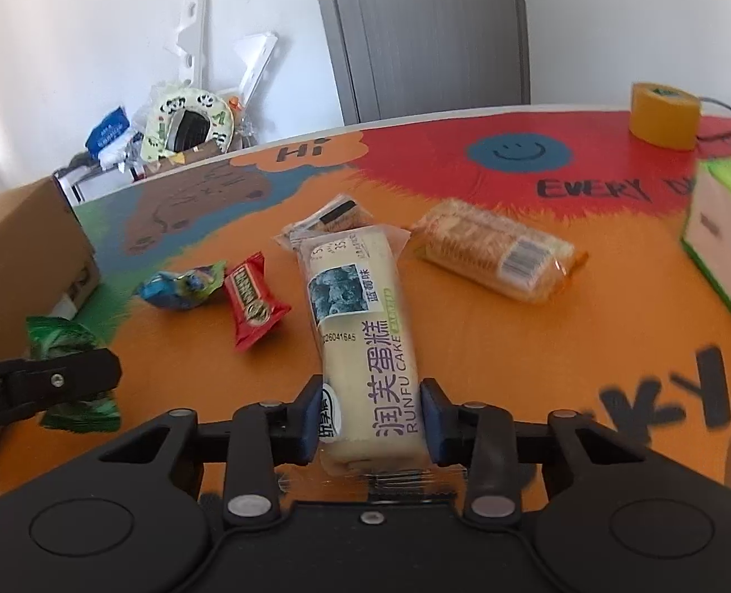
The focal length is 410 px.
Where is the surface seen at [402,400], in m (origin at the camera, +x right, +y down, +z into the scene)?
(0.011, 0.032, 0.124)

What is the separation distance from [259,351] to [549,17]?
5.329 ft

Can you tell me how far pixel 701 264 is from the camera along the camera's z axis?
0.598ft

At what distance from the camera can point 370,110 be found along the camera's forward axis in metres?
1.716

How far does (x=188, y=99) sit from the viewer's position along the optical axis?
1331mm

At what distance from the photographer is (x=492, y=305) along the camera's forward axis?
0.659ft

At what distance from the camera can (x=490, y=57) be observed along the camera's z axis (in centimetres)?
153.5

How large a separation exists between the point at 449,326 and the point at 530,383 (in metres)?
0.050

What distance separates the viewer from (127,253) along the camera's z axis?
0.318 meters

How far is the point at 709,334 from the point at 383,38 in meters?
1.735

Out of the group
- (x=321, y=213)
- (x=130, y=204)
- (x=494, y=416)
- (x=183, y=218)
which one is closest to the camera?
(x=494, y=416)

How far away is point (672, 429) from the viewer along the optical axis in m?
0.128

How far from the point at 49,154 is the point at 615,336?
2601 millimetres

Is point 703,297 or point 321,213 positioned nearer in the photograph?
point 703,297

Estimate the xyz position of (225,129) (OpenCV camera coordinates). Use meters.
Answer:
(-0.546, -0.645, 1.456)

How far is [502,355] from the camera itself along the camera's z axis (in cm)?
17.7

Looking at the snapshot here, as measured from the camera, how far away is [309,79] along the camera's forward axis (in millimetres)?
1608

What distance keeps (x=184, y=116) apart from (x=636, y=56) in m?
1.547

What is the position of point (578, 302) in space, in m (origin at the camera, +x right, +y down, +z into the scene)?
(0.107, 0.004, 0.190)

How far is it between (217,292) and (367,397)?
0.158 meters

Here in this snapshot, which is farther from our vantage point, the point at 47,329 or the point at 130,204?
the point at 130,204

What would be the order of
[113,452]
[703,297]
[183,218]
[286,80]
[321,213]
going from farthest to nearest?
[286,80], [183,218], [321,213], [703,297], [113,452]

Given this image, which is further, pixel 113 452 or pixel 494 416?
pixel 494 416
